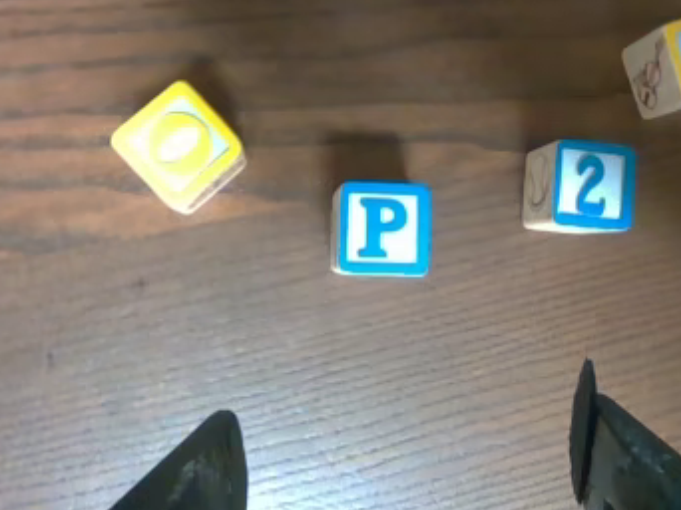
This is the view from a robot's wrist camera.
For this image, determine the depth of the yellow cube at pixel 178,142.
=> around 7.9 inches
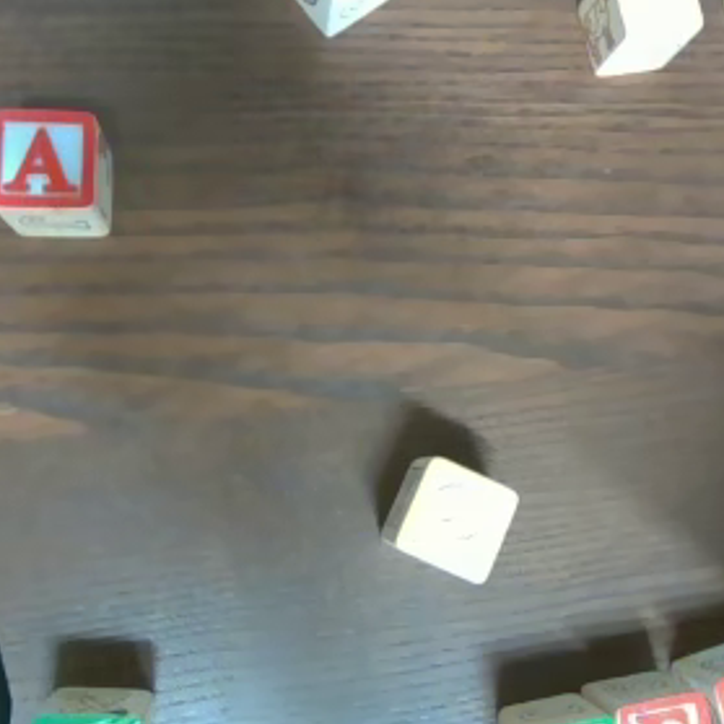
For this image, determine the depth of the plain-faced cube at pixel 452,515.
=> around 10.1 inches
